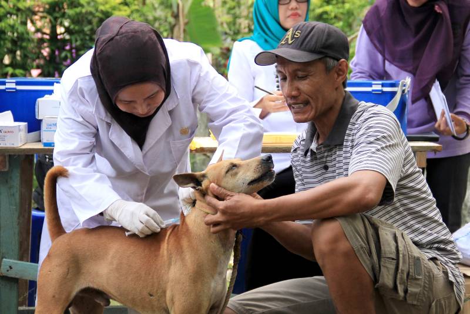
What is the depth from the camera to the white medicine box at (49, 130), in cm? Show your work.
Opposite edges: (49, 117), (47, 146)
Actual size across the view ≈ 17.1 cm
Size in the image = √((49 − 47)² + (146 − 117)²) = 29 px
Focal length ≈ 640 px
Distance = focal length × actual size ÷ size in the image = 640 × 17.1 ÷ 29 = 377.4 cm
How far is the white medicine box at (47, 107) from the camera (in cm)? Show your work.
Opposite edges: (47, 95), (47, 117)
Actual size across the view ≈ 13.2 cm
Size in the image = 117 − 95 = 22 px
Distance = focal length × actual size ÷ size in the image = 640 × 13.2 ÷ 22 = 384.0 cm
